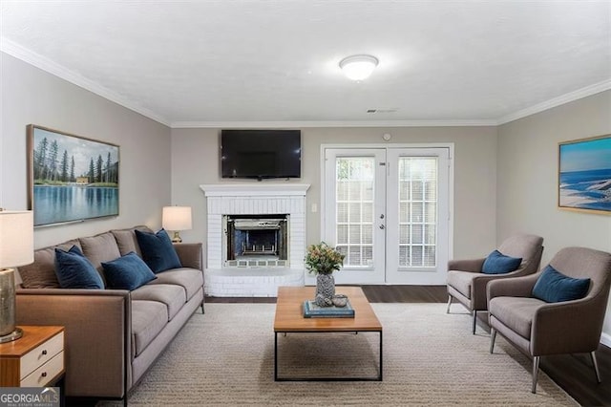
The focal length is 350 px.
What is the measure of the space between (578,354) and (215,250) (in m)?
4.31

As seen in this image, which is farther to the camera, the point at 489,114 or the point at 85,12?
the point at 489,114

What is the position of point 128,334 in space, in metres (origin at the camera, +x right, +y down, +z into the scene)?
(-1.10, 0.82, 2.20)

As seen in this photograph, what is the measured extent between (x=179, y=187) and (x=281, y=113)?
1955 millimetres

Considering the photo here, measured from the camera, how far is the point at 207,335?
345 centimetres

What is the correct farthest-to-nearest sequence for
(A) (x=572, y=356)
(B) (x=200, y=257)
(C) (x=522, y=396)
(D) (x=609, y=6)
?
1. (B) (x=200, y=257)
2. (A) (x=572, y=356)
3. (C) (x=522, y=396)
4. (D) (x=609, y=6)

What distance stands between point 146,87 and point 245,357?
272 cm

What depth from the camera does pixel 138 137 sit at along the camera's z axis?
4.34 metres

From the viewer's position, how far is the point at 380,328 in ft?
8.42

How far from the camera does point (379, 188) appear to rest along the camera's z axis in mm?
5281

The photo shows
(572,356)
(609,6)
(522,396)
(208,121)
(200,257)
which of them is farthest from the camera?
(208,121)

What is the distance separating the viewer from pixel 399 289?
507 cm

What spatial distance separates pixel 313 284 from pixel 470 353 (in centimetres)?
257

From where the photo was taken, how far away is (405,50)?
2549 mm

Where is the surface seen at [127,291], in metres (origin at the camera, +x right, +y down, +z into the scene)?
(-1.11, 0.55, 2.21)

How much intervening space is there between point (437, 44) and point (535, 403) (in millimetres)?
2522

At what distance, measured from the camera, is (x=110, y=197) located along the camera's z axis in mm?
3686

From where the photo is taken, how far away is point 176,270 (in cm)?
387

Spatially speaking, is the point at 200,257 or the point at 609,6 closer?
the point at 609,6

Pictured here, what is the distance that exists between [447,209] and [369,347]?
2.89 m

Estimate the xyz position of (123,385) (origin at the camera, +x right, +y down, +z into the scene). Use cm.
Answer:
(-113, 113, 220)

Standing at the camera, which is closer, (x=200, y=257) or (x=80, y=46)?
(x=80, y=46)

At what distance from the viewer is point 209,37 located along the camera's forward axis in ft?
7.71
